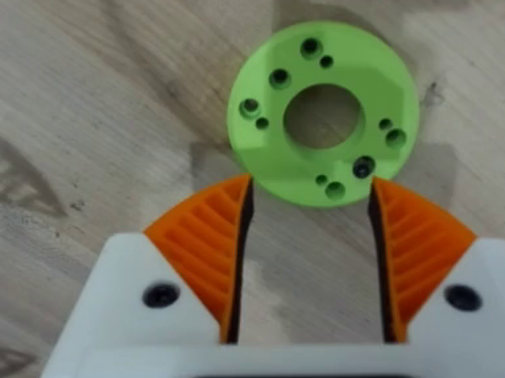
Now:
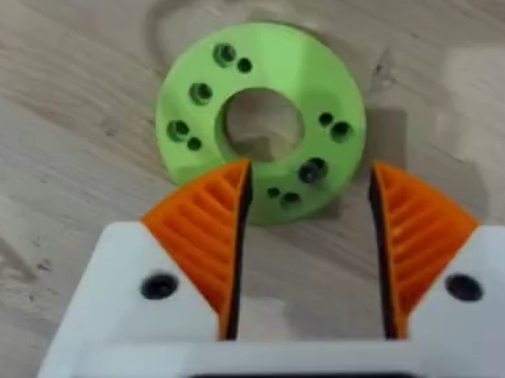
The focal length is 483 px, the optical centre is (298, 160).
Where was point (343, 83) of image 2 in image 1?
[409, 96]
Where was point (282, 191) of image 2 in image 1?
[329, 180]
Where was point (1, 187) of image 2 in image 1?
[52, 125]
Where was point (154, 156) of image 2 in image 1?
[213, 124]
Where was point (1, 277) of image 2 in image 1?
[31, 209]
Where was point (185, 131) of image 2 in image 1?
[252, 108]
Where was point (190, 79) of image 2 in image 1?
[273, 64]
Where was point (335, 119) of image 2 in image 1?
[394, 125]
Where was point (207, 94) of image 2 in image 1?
[283, 79]
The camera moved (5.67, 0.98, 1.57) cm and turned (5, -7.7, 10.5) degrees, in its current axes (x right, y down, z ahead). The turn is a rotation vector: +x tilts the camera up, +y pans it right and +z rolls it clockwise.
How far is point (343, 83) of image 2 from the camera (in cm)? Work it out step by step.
Match in image 1: (409, 96)
Lens distortion: small
Without the rotation = (409, 96) rotated by (-5, 7.7, -10.5) degrees = (468, 111)
Shift in x = 468 − 343 = 125 px
Pixels from centre = 468 − 298 = 170 px
Depth = (focal length × move right − pixels from centre × move ahead) / shift = (483 × 5.67 − 170 × 1.57) / 125 = (2738.61 − 266.9) / 125 = 2471.71 / 125 = 19.8 cm
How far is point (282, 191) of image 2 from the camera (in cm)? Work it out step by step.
Match in image 1: (329, 180)
Lens distortion: small
Without the rotation = (329, 180) rotated by (-5, 7.7, -10.5) degrees = (402, 211)
Shift in x = 402 − 282 = 120 px
Pixels from centre = 402 − 298 = 104 px
Depth = (focal length × move right − pixels from centre × move ahead) / shift = (483 × 5.67 − 104 × 1.57) / 120 = (2738.61 − 163.28) / 120 = 2575.33 / 120 = 21.5 cm
